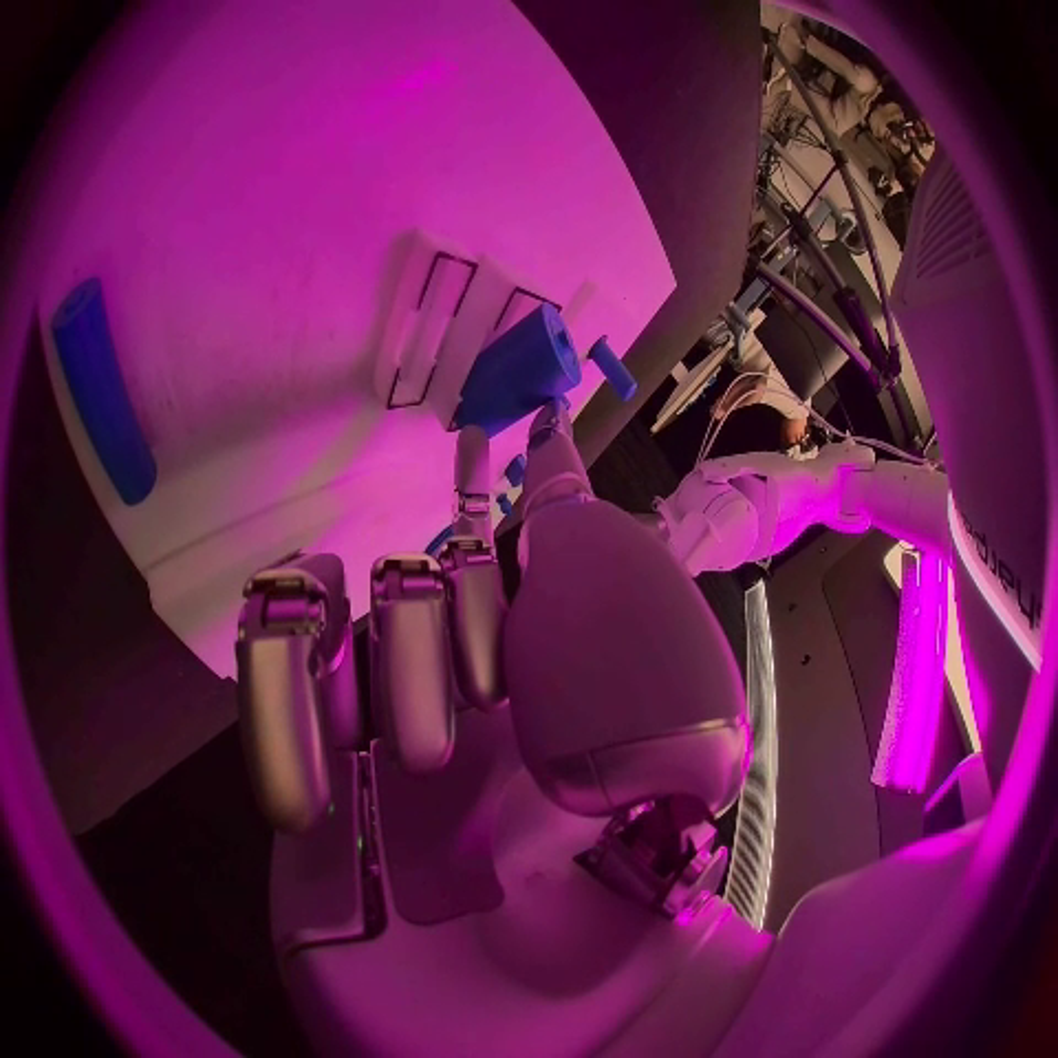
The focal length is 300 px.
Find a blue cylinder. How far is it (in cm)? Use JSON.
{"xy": [534, 362], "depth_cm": 11.3}
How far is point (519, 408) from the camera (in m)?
0.130
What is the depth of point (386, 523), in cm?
21.2
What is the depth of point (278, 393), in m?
0.079
